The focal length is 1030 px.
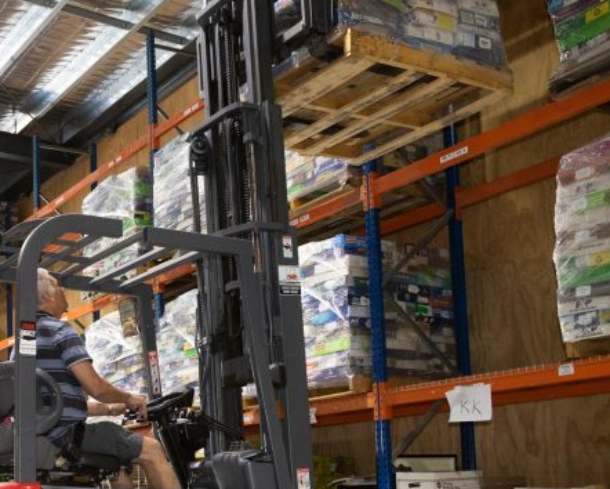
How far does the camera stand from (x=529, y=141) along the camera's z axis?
24.0ft

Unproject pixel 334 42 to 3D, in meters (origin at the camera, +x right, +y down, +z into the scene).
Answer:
(0.15, -1.02, 5.29)

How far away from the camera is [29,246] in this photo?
4.07 meters

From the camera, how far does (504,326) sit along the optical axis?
288 inches

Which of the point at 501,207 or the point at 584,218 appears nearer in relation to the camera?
the point at 584,218

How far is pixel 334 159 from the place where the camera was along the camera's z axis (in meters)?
7.19

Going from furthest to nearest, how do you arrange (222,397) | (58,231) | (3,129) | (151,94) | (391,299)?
(3,129) → (151,94) → (391,299) → (222,397) → (58,231)

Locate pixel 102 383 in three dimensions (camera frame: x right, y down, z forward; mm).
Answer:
(-883, 605, 4464)

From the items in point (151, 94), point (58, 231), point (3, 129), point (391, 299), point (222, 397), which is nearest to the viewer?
point (58, 231)

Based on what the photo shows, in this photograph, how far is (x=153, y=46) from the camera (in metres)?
9.88

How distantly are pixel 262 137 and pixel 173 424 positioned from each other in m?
1.49

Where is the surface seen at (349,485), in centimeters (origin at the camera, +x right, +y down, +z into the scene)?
(32, 174, 742)

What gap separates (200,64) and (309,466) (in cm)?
239

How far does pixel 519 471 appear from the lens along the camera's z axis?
713 cm

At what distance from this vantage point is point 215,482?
4755 mm

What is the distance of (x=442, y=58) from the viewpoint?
556 cm

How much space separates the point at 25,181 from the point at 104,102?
2989 mm

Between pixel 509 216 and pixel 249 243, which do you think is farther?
pixel 509 216

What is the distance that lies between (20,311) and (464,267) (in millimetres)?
4331

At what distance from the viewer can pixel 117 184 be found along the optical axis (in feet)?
31.8

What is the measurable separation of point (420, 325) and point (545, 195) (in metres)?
1.22

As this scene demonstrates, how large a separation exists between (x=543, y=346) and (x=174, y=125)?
3718 mm

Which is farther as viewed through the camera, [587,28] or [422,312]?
[422,312]
